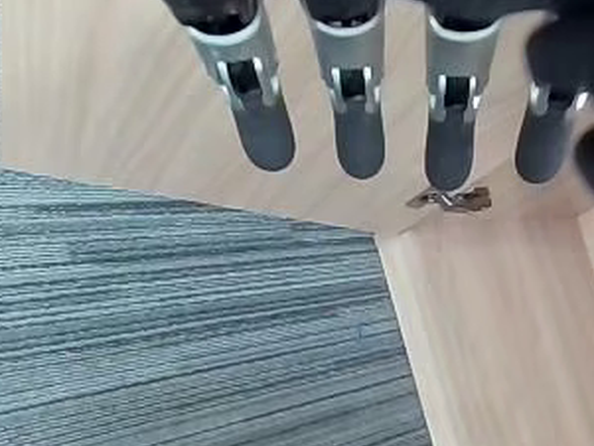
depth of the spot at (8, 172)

59.1 cm.

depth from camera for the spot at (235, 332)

60.9 cm.

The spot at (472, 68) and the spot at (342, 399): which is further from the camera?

The spot at (342, 399).

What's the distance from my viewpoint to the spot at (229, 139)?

49.7 cm.

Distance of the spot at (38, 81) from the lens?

42.7 cm.

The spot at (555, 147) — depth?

16.2 cm.

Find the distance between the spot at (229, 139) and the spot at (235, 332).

20.4 cm.

